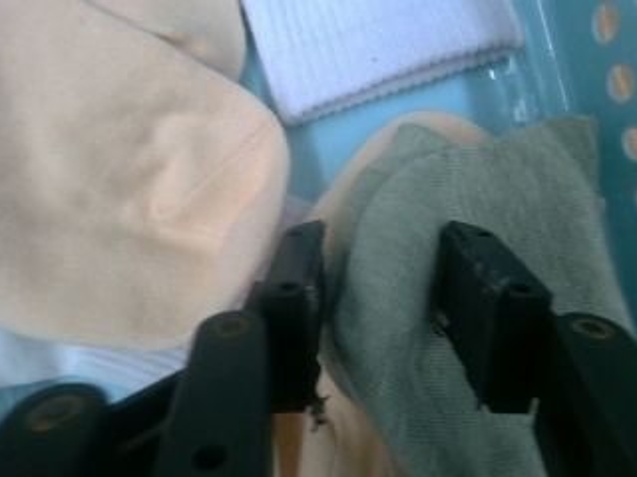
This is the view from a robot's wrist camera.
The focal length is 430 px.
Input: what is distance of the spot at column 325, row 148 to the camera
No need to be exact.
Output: Looks like 5 in.
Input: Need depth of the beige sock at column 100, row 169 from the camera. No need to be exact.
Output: It's roughly 4 in from the lens.
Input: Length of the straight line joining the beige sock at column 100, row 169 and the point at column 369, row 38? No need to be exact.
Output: Roughly 3 in.
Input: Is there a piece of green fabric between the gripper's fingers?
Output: Yes, there is.
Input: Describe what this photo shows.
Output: A close-up view looks down into a blue plastic container holding soft fabric items that look like socks, in beige, green and white. Two black gripper fingers reach in from the bottom, on either side of the green fabric. Part of the container's side, with round holes in it, shows at the upper right.
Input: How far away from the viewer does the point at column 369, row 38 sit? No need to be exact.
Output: I'd say 5 in.
